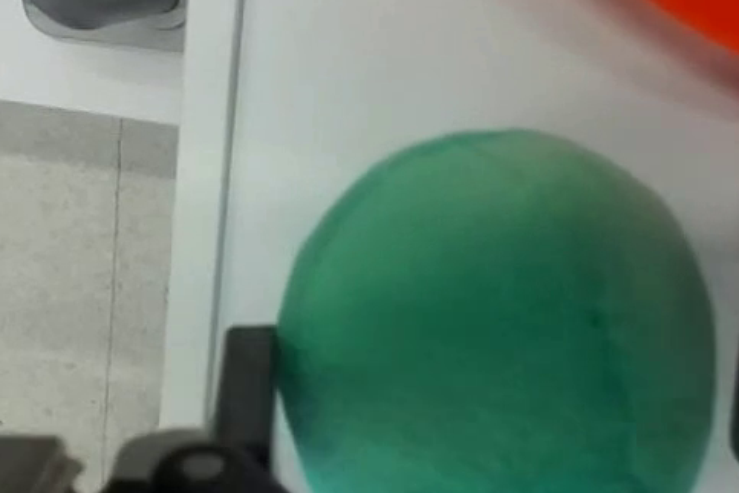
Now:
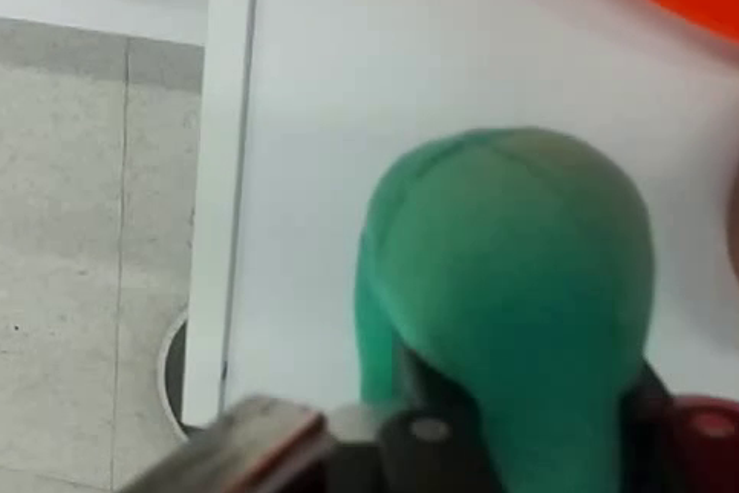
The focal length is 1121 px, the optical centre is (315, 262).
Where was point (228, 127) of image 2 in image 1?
[206, 193]
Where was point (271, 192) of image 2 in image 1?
[255, 268]
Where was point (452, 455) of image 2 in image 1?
on the gripper
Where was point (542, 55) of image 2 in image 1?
[570, 109]
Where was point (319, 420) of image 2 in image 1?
moved
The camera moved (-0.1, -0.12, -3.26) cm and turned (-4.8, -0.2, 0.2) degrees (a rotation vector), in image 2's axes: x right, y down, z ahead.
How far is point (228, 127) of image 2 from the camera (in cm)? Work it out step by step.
Match in image 1: (206, 193)
Lens distortion: small
Without the rotation = (206, 193) rotated by (4.8, 0.2, -0.2) degrees = (209, 98)
Shift in y = 98 - 127 = -29 px
Pixels from centre = 98 - 262 = -164 px
Depth = (focal length * move down - pixels from centre * move ahead) / shift = (1121 * (-0.12) - (-164) * (-3.26)) / (-29) = (-134.52 - 534.64) / (-29) = -669.16 / (-29) = 23.1 cm
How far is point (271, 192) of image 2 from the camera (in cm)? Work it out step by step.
Match in image 1: (255, 268)
Lens distortion: small
Without the rotation = (255, 268) rotated by (4.8, 0.2, -0.2) degrees = (259, 174)
Shift in y = 174 - 192 = -18 px
Pixels from centre = 174 - 262 = -88 px
Depth = (focal length * move down - pixels from centre * move ahead) / shift = (1121 * (-0.12) - (-88) * (-3.26)) / (-18) = (-134.52 - 286.88) / (-18) = -421.4 / (-18) = 23.4 cm
